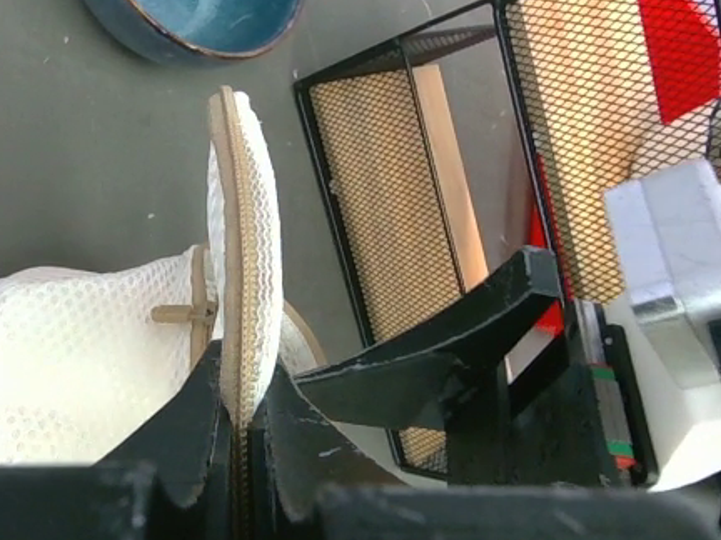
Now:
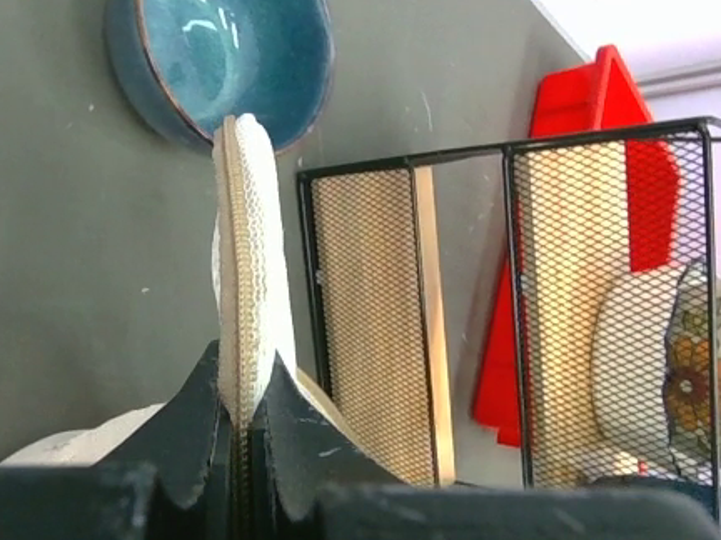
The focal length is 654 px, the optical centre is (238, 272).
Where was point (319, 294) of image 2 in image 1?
[336, 203]
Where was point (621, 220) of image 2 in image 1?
[642, 68]
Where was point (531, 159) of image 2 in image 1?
[524, 7]
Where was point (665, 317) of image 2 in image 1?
[699, 156]
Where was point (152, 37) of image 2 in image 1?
out of view
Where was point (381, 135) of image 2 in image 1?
[379, 38]
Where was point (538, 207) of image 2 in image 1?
[540, 64]
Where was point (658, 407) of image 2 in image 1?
hidden
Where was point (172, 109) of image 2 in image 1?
[139, 17]
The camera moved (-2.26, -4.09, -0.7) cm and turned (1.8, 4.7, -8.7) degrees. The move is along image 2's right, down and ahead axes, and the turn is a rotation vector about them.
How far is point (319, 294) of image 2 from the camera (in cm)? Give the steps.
Same point in image 1: (336, 203)
Lens distortion: small
With the camera's turn undone = (336, 203) rotated by (-1.8, -4.7, 8.7) degrees = (289, 236)
Parallax in y = 236 − 294 = -58 px
Pixels from centre = 236 − 272 = -36 px
Depth = (focal length × move down − pixels from centre × move ahead) ÷ parallax = (654 × (-4.09) − (-36) × (-0.7)) ÷ (-58) = (-2674.86 − 25.2) ÷ (-58) = -2700.06 ÷ (-58) = 46.6 cm
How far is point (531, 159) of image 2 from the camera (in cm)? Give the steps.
Same point in image 1: (524, 7)
Lens distortion: small
With the camera's turn undone = (524, 7) rotated by (-1.8, -4.7, 8.7) degrees = (493, 79)
Parallax in y = 79 − 159 = -80 px
Pixels from centre = 79 − 272 = -193 px
Depth = (focal length × move down − pixels from centre × move ahead) ÷ parallax = (654 × (-4.09) − (-193) × (-0.7)) ÷ (-80) = (-2674.86 − 135.1) ÷ (-80) = -2809.96 ÷ (-80) = 35.1 cm
